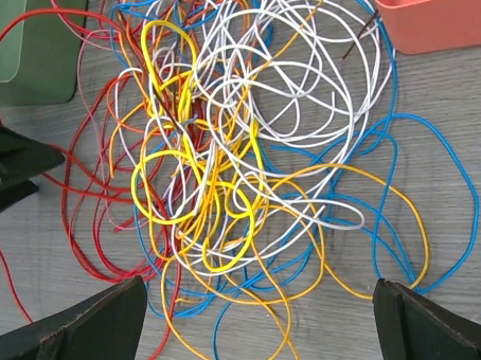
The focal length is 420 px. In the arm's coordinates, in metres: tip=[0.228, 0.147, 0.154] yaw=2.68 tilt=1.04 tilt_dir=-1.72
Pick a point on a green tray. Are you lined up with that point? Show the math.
Green tray: at (34, 61)
Going straight down, the gripper lands at: (361, 286)
Offset right in the image ≈ -0.269 m
Offset up in the image ≈ 0.192 m
Image right, in the arm's axes = (cos(yaw), sin(yaw)) = (cos(2.68), sin(2.68)) = (-0.895, 0.445)
Image up, in the arm's axes = (-sin(yaw), cos(yaw)) = (-0.445, -0.895)
Move = offset right · image right + offset up · image up = -0.269 · (-0.895, 0.445) + 0.192 · (-0.445, -0.895) = (0.155, -0.292) m
New position = tip + move = (0.228, 0.147) + (0.155, -0.292) = (0.383, -0.145) m
Length of the move = √(0.155² + (-0.292)²) = 0.331 m
Lined up (within 0.02 m)? 0.331 ≥ 0.02, so no
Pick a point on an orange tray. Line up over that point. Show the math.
Orange tray: at (427, 19)
Going straight down, the gripper lands at: (361, 286)
Offset right in the image ≈ 0.051 m
Offset up in the image ≈ 0.143 m
Image right, in the arm's axes = (cos(yaw), sin(yaw)) = (cos(2.68), sin(2.68)) = (-0.895, 0.445)
Image up, in the arm's axes = (-sin(yaw), cos(yaw)) = (-0.445, -0.895)
Move = offset right · image right + offset up · image up = 0.051 · (-0.895, 0.445) + 0.143 · (-0.445, -0.895) = (-0.109, -0.105) m
New position = tip + move = (0.228, 0.147) + (-0.109, -0.105) = (0.119, 0.042) m
Length of the move = √((-0.109)² + (-0.105)²) = 0.151 m
Lined up before moving (within 0.02 m)? 0.151 ≥ 0.02, so no
